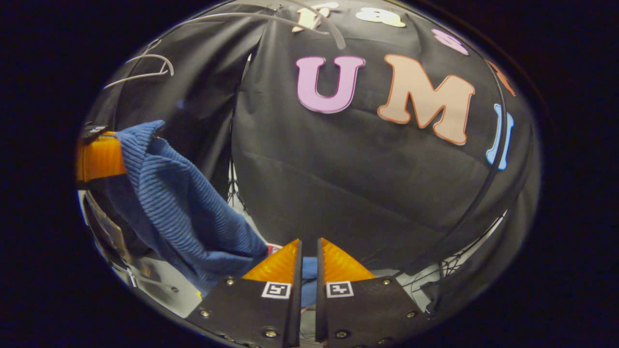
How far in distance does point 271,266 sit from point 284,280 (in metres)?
0.020

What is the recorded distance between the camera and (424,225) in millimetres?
495

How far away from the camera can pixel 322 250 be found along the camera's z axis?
11.3cm

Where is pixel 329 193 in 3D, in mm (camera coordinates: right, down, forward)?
(74, 71, 626)

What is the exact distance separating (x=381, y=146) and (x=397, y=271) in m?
0.947

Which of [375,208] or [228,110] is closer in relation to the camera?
[375,208]

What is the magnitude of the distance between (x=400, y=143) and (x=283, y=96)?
497mm

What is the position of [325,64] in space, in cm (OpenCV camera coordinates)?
(5.4, -49.1, 43.0)

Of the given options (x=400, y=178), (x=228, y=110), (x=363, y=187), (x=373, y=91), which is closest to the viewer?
(x=373, y=91)

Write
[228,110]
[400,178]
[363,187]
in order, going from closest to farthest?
[400,178], [363,187], [228,110]

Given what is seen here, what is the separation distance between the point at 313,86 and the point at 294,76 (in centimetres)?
11.5

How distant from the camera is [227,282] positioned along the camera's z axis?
0.186ft

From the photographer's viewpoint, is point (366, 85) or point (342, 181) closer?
point (366, 85)

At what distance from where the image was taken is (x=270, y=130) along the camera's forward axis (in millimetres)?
641

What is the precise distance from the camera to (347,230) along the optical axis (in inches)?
26.17

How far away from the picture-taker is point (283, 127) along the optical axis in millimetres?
611

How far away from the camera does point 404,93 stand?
0.349 metres

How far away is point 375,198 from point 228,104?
84.8 cm

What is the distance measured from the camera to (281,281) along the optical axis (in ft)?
0.236

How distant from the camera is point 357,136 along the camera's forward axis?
19.34 inches

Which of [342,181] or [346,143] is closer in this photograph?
[346,143]

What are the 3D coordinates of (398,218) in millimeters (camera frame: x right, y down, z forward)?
(356, 186, 534)

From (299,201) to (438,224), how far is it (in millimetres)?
662
